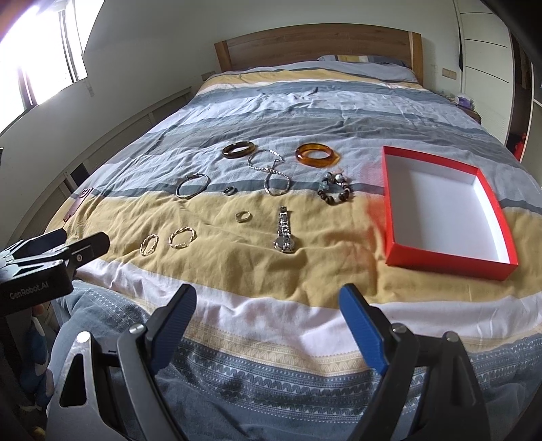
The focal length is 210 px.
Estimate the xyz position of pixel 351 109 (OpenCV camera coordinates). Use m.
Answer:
(0.270, -0.390, 0.561)

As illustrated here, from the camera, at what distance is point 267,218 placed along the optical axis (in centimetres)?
27.0

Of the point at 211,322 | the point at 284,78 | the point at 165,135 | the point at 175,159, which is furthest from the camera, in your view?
the point at 284,78

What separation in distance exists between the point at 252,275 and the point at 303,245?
67 mm

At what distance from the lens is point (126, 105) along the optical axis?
1138mm

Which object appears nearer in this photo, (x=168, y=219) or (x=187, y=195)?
(x=168, y=219)

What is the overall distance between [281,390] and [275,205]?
8.80 inches

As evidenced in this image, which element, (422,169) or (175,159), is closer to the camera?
(422,169)

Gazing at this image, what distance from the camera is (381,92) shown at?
28.76 inches

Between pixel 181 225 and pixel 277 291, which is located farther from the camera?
pixel 181 225

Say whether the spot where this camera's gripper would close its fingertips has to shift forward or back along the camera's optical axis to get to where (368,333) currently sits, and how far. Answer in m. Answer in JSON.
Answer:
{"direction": "back", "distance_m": 0.055}

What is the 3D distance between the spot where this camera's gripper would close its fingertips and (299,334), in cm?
7.7

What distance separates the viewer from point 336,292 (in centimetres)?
18.8

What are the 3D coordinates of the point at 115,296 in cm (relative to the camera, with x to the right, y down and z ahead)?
(-20.1, 8.9, 20.8)

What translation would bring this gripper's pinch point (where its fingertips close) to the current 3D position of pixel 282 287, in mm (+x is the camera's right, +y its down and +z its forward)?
(13, 22, 72)

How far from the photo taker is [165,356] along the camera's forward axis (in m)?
0.07

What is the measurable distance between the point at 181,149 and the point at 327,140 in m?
0.39

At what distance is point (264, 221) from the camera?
0.27 meters

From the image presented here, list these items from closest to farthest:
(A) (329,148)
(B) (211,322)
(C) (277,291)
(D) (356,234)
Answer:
(B) (211,322), (C) (277,291), (D) (356,234), (A) (329,148)

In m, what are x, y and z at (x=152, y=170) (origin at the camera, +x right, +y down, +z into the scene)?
(-0.299, -0.148, 0.463)

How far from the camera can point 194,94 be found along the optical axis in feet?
6.05

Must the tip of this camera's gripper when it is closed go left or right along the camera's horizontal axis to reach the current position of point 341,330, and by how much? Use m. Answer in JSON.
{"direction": "right", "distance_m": 0.063}

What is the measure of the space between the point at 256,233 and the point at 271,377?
0.17m

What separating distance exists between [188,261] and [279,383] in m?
0.17

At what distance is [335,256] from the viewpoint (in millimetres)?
213

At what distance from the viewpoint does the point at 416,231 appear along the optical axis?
217 millimetres

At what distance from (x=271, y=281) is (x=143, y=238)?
22.8cm
